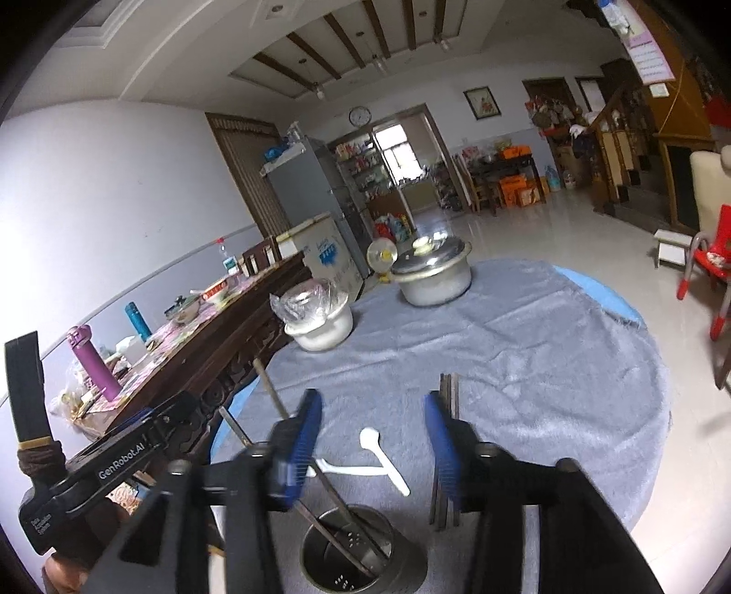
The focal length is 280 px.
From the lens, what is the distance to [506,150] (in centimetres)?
306.9

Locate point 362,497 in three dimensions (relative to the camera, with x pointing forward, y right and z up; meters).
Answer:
(0.297, -0.009, -0.215)

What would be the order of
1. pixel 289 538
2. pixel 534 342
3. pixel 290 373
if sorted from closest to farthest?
pixel 289 538, pixel 534 342, pixel 290 373

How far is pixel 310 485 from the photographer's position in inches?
13.47

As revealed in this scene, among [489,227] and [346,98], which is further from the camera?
[346,98]

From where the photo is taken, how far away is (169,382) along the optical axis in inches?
18.82

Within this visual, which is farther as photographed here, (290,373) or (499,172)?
(499,172)

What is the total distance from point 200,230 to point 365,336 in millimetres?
1901

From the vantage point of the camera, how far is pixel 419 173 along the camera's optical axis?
172.56 inches

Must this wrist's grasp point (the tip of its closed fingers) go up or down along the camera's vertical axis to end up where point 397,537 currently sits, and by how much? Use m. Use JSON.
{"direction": "down", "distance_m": 0.127}

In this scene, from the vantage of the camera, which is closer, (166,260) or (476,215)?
(166,260)

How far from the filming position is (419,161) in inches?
167.44

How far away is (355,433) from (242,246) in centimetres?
233.2

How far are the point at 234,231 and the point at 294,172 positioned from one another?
43.20 inches

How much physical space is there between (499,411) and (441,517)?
155 mm

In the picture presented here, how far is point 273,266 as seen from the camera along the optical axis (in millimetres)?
1065

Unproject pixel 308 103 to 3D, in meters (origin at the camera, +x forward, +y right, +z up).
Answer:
(3.370, -0.985, 3.460)

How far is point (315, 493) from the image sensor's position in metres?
0.33

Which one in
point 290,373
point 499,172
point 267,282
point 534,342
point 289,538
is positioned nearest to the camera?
point 289,538

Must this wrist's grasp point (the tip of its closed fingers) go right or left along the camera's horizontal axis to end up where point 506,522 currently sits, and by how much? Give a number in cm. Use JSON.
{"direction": "right", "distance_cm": 3.2}

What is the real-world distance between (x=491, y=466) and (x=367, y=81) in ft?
16.51

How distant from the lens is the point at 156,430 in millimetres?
115

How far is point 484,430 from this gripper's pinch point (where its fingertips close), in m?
0.25

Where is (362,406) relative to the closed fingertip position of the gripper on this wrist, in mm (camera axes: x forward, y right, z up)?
(326, -15, -104)

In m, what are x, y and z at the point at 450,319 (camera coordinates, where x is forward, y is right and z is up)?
(0.571, 0.168, 0.005)

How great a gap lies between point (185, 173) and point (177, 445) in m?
2.23

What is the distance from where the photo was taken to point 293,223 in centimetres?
306.8
